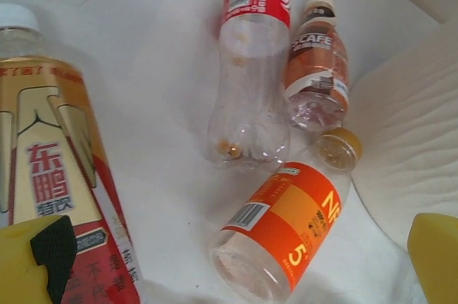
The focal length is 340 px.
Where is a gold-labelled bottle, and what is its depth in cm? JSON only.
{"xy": [317, 70], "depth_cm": 28.2}
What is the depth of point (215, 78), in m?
0.295
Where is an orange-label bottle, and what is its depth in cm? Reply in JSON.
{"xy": [288, 217], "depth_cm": 21.2}
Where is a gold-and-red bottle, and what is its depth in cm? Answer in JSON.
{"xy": [33, 161], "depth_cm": 15.1}
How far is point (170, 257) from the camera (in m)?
0.224
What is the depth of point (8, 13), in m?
0.189
